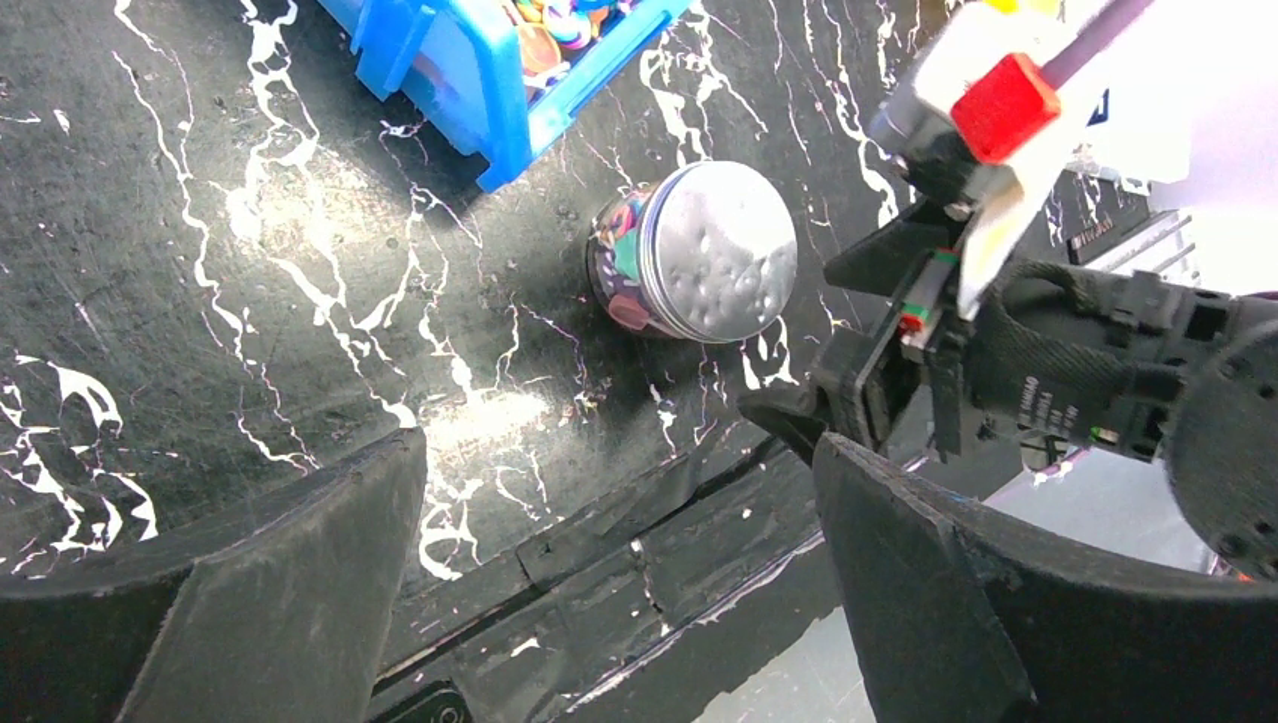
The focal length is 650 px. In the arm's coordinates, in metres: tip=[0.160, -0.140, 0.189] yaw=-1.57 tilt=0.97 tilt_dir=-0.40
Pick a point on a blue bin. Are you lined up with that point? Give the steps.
Blue bin: at (437, 45)
Where the gripper would land if lowered straight down: (431, 401)
Error right in the picture ~ -0.017 m
Error up in the picture ~ 0.128 m
Picture right, in the arm's axes = (cos(yaw), sin(yaw)) = (cos(-1.57), sin(-1.57)) = (0.001, -1.000)
Picture up, in the arm's axes = (-sin(yaw), cos(yaw)) = (1.000, 0.001)
Move = error right * picture right + error up * picture up = -0.017 * (0.001, -1.000) + 0.128 * (1.000, 0.001) = (0.128, 0.017) m
Goal = tip + move = (0.160, -0.140) + (0.128, 0.017) = (0.288, -0.123) m
Distance to move = sqrt(0.128**2 + 0.017**2) = 0.129 m
Lined up (within 0.02 m)? 0.129 >= 0.02, so no
